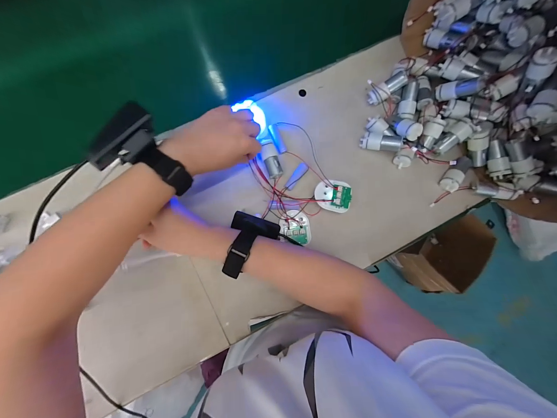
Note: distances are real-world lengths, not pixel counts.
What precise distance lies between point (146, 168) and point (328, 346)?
0.818ft

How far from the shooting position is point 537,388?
150.8 centimetres

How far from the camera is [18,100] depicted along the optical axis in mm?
565

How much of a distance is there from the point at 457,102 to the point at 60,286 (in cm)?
56.1

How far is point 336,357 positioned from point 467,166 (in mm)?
384

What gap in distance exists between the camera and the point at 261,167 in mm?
387

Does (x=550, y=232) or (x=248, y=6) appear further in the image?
(x=550, y=232)

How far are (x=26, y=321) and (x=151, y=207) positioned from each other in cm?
12.1

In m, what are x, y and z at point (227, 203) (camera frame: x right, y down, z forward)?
(-0.081, -0.009, 0.382)

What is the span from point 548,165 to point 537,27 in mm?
201

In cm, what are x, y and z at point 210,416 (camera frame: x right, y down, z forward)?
(-5.7, 17.3, 20.0)

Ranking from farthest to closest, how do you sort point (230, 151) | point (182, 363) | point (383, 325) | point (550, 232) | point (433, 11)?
point (550, 232)
point (433, 11)
point (182, 363)
point (230, 151)
point (383, 325)

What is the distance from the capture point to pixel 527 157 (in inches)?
14.48

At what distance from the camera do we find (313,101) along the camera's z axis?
1.371 feet

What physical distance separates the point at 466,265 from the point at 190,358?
117.2 cm

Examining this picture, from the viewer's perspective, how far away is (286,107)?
1.370 ft

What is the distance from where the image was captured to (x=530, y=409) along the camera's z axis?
0.490ft

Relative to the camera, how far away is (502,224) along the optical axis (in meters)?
1.214

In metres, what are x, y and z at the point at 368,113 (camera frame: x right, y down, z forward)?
(0.159, -0.168, 0.422)

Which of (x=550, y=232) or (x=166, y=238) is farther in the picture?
(x=550, y=232)

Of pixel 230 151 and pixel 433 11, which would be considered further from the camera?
pixel 433 11

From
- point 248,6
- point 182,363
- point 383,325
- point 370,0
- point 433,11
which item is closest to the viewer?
point 383,325

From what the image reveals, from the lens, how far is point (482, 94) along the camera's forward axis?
15.38 inches
